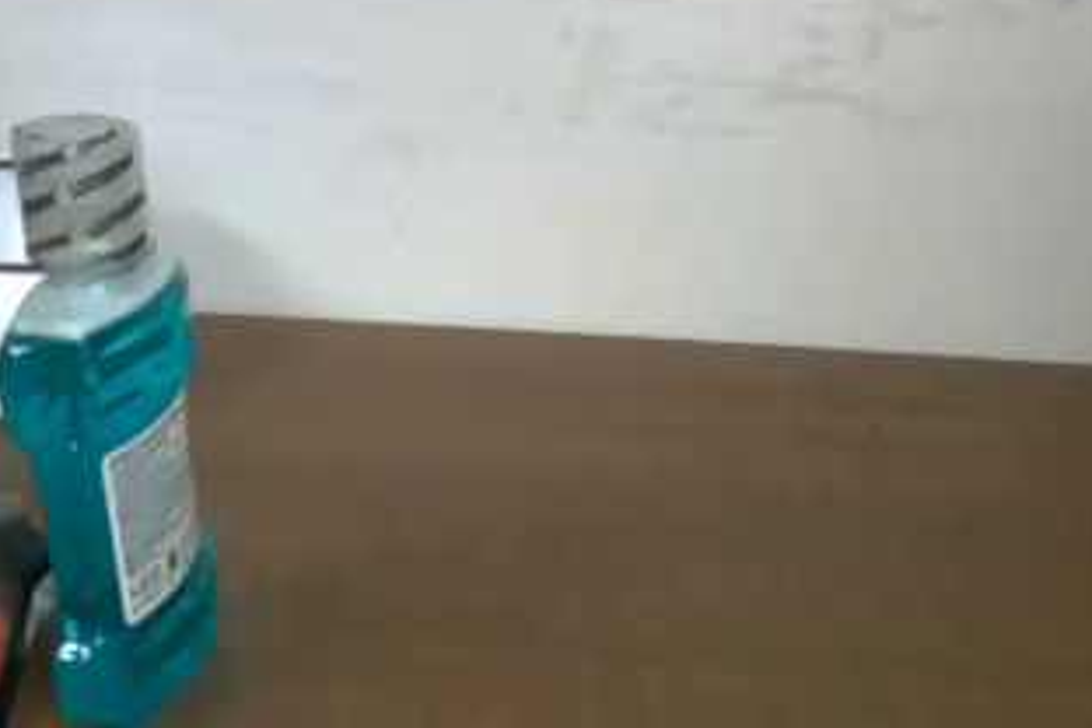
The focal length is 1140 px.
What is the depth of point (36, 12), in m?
0.567
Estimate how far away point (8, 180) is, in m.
0.552
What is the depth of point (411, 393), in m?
0.560
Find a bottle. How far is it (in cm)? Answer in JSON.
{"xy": [96, 355], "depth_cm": 28.7}
